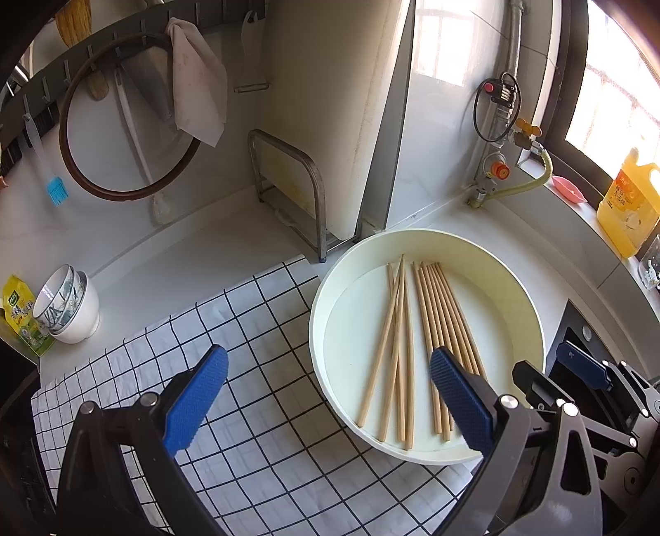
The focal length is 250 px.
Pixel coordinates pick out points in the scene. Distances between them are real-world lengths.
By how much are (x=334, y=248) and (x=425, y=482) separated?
35.6 centimetres

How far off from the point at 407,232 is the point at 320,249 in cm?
12.8

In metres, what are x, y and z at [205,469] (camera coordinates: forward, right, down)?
(0.207, -0.147, 0.230)

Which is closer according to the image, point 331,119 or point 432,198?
point 331,119

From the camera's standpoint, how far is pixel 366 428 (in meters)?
0.229

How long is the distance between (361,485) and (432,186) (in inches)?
17.66

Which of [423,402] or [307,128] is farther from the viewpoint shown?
[307,128]

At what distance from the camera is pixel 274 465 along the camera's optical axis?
220 millimetres

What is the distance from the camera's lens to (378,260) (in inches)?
13.70

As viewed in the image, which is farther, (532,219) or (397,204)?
(532,219)

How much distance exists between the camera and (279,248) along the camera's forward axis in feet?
1.372

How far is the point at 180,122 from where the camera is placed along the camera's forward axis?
0.233 metres

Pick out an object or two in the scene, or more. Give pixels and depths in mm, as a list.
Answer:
- checked cloth (248, 371): 290 mm
- chopsticks (437, 330): 293 mm

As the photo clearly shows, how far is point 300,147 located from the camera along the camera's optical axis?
296 mm

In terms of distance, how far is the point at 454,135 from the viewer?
0.326 metres

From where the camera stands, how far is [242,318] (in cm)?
32.8

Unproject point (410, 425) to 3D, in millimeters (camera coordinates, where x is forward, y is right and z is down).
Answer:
(226, 87, 159)

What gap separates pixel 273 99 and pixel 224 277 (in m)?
0.292
